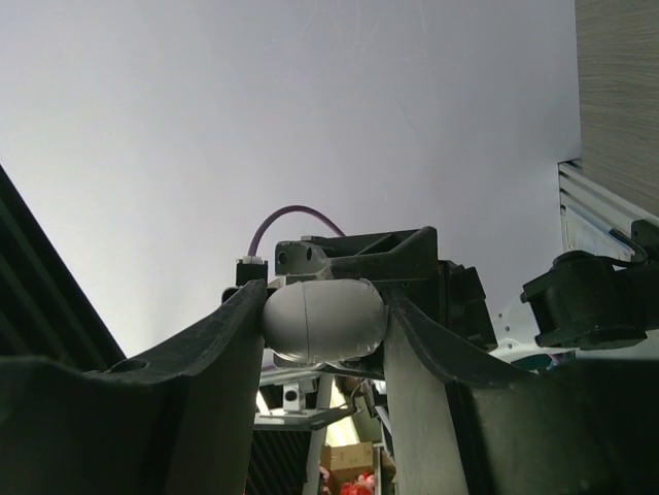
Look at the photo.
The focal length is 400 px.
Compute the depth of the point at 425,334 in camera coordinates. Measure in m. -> 0.095 meters
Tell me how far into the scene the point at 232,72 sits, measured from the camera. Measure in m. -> 0.616 meters
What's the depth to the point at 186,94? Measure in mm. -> 633 millimeters
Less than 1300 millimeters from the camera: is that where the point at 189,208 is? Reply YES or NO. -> YES
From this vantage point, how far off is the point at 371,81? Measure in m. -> 0.611 meters
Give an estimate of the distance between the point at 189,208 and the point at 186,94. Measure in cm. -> 19.4 centimeters
